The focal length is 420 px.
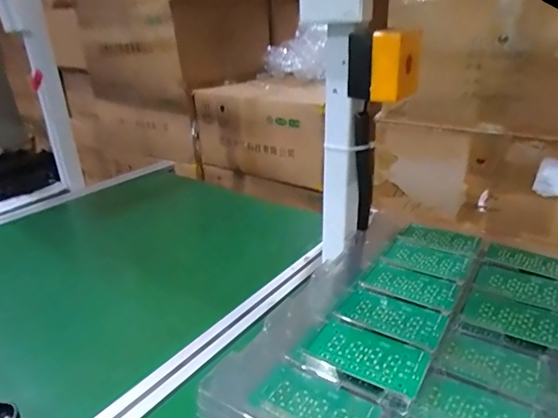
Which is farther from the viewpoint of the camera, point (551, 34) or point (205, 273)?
point (205, 273)

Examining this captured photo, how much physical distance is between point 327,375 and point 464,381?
0.128 meters

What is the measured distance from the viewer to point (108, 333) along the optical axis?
3.136ft

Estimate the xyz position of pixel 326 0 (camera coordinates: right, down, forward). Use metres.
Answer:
(0.054, -0.236, 0.471)

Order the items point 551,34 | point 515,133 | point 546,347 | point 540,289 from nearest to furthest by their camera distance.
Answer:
point 546,347, point 540,289, point 551,34, point 515,133

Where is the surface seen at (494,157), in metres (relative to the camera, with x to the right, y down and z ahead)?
(0.489, -0.116, 0.946)

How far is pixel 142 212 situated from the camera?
3.458 feet

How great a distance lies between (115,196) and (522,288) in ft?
2.983

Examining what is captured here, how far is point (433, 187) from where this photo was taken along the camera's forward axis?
1059 mm

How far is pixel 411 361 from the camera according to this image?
39.1 centimetres

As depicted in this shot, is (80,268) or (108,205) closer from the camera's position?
(80,268)

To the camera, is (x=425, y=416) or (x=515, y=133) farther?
(x=515, y=133)

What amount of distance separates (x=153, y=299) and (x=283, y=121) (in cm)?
59.6

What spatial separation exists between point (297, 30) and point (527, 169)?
1.073 metres

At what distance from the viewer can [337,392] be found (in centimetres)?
38.0

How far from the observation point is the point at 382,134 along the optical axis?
3.428 ft

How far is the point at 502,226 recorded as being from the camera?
1.003m

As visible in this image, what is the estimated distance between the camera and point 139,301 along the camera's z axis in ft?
3.208

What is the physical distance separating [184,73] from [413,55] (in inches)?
39.72

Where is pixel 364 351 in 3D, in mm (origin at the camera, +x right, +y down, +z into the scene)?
(83, 140, 408)

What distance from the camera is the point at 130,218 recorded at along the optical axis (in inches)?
40.68

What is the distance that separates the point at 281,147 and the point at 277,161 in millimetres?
62

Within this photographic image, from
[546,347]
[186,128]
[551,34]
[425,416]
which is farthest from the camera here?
[186,128]
